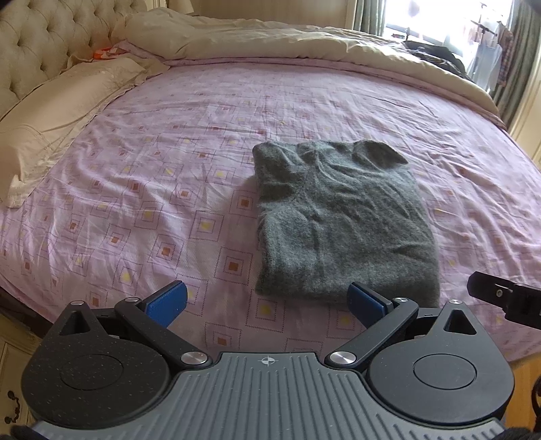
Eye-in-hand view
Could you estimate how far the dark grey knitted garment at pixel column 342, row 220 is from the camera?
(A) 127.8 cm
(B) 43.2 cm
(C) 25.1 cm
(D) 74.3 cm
C
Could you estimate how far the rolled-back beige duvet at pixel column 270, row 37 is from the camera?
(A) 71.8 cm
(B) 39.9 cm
A
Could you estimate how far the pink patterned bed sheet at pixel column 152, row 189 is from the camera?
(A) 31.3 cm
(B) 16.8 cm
A
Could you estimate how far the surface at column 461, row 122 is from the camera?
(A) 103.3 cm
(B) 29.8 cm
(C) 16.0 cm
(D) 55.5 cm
D
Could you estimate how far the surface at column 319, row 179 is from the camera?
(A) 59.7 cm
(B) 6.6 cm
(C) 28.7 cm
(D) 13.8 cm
C
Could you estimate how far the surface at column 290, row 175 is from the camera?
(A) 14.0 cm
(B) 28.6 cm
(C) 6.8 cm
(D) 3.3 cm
B
